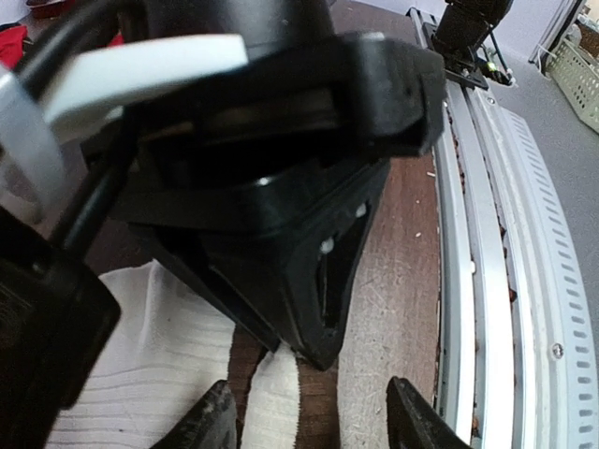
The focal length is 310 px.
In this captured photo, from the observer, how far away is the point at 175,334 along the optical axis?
0.125 m

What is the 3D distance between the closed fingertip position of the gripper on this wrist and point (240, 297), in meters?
0.040

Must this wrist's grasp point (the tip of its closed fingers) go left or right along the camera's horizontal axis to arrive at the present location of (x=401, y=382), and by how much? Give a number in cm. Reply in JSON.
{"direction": "right", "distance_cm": 2.7}

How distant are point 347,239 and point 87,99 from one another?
8.7 cm

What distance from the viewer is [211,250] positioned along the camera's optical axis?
63 millimetres

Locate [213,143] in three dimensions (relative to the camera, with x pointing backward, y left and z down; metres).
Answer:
(-0.053, 0.017, -0.016)

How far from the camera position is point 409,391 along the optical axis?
0.264ft

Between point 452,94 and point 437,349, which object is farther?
point 452,94

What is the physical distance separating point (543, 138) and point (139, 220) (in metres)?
0.396

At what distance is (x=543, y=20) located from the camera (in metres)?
0.408

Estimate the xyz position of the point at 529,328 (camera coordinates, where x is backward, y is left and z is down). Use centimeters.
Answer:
(-15.5, -13.6, 5.9)

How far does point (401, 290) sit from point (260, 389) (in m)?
0.087

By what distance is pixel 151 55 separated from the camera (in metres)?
0.034

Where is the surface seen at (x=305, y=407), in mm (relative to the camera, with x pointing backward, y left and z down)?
(-121, 1, 74)

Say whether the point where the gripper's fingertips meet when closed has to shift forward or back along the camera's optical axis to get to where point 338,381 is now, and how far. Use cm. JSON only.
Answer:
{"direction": "forward", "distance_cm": 3.6}

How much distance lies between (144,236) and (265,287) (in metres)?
0.039

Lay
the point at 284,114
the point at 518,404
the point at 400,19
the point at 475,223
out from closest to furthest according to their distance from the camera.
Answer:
the point at 284,114 → the point at 518,404 → the point at 475,223 → the point at 400,19

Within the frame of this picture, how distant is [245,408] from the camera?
11.6cm

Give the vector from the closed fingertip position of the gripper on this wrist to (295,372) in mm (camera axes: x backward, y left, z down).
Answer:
(-35, 7, 8)

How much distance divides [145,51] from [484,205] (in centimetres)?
22.9

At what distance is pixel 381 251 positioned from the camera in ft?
0.559

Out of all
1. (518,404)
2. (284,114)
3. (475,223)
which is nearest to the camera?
(284,114)

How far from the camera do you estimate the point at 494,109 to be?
11.45 inches

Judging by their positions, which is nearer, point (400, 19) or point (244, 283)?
point (244, 283)

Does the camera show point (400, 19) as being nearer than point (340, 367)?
No

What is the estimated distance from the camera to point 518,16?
42.4 centimetres

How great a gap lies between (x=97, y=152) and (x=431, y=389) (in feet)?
0.547
